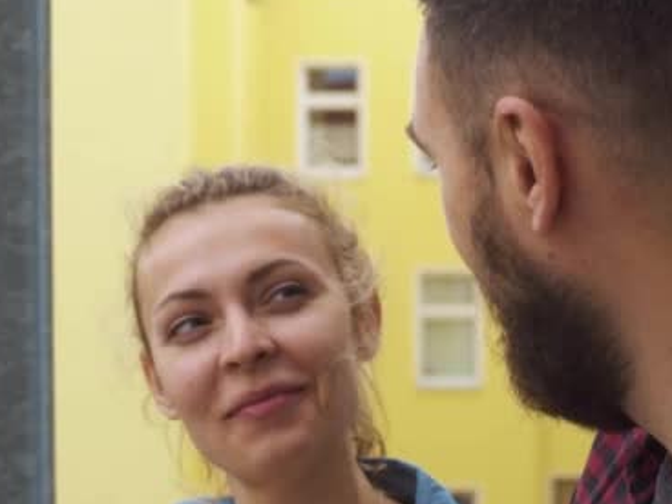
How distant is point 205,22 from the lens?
26.4ft

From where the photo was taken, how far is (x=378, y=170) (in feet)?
28.9

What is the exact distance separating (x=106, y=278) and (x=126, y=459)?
755 millimetres

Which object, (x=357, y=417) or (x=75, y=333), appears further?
(x=75, y=333)

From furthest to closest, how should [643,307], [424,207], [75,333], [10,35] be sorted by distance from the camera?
[424,207] > [75,333] > [10,35] > [643,307]

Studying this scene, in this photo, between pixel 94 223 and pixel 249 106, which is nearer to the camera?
pixel 94 223

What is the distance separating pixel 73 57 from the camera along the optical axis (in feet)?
22.0

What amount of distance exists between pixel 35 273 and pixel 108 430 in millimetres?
5494

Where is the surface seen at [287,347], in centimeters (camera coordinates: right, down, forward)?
(-3, 6, 103)

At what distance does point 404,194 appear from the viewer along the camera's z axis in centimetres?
861

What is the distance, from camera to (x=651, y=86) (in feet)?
2.33

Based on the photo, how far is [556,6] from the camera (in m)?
0.73

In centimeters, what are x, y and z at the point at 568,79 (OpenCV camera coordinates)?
(11, -8, 72)

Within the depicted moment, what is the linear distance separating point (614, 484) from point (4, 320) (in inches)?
16.9

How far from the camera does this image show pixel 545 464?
370 inches

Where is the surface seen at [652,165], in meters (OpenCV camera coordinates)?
(0.14, -0.04, 0.71)

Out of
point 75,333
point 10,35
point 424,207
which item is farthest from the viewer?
point 424,207

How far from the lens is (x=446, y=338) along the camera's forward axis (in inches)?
366

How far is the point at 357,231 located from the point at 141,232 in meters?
0.16

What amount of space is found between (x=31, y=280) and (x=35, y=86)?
13 cm

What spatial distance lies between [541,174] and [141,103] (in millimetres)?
6515

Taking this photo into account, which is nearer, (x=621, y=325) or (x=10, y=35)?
(x=621, y=325)

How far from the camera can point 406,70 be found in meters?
8.74
